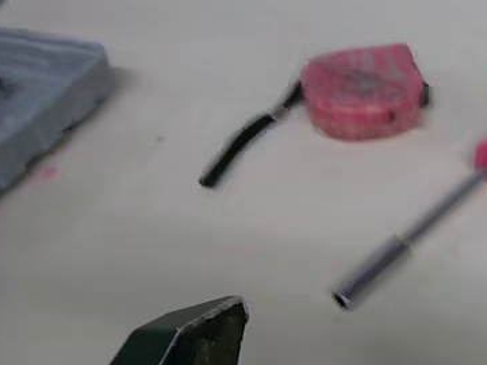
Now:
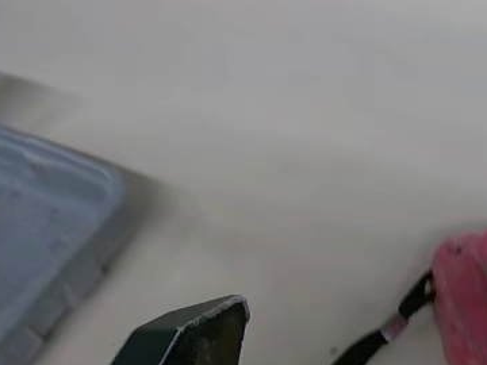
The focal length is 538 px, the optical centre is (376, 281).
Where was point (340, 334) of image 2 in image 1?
[246, 118]
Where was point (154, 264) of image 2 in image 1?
[128, 100]
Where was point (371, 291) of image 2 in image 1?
[266, 99]
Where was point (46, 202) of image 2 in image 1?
[56, 76]
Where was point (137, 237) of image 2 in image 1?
[116, 90]
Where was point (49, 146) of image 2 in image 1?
[55, 43]
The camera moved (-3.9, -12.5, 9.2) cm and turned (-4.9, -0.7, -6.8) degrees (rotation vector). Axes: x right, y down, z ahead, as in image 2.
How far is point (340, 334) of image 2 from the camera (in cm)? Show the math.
In image 1: (246, 118)
Lens distortion: small
Corrected for the turn = (246, 118) rotated by (4.9, 0.7, 6.8) degrees = (272, 52)
Shift in y = 52 − 334 = -282 px
Pixels from centre = 52 − 281 = -229 px
Depth = (focal length × move down − pixels from centre × move ahead) / shift = (538 × (-12.5) − (-229) × 9.2) / (-282) = (-6725 − (-2106.8)) / (-282) = -4618.2 / (-282) = 16.4 cm
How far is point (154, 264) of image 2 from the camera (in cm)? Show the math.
In image 1: (128, 100)
Lens distortion: small
Corrected for the turn = (128, 100) rotated by (4.9, 0.7, 6.8) degrees = (154, 19)
Shift in y = 19 − 264 = -245 px
Pixels from centre = 19 − 281 = -262 px
Depth = (focal length × move down − pixels from centre × move ahead) / shift = (538 × (-12.5) − (-262) × 9.2) / (-245) = (-6725 − (-2410.4)) / (-245) = -4314.6 / (-245) = 17.6 cm
